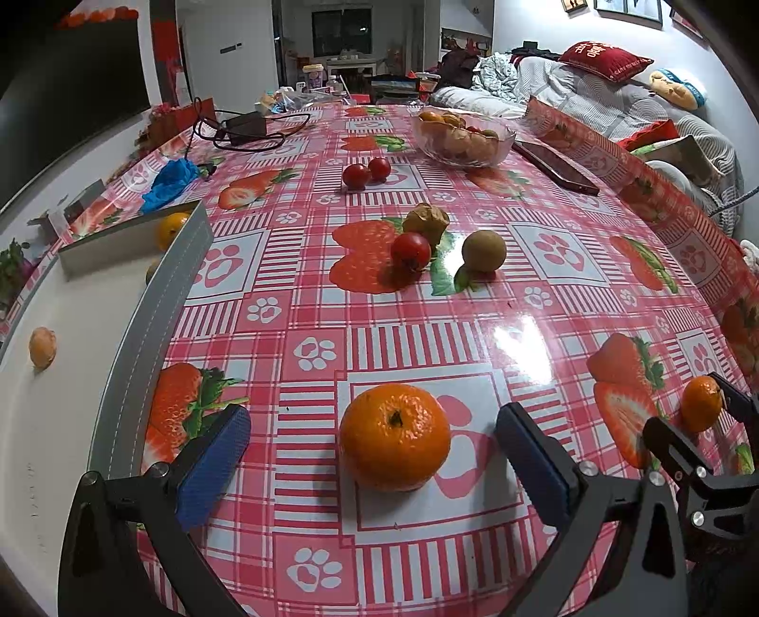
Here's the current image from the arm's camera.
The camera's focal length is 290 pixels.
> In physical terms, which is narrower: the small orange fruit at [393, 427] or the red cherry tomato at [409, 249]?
the red cherry tomato
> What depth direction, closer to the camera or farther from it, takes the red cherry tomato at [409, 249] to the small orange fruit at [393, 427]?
closer
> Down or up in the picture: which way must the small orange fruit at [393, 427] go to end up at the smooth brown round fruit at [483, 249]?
up
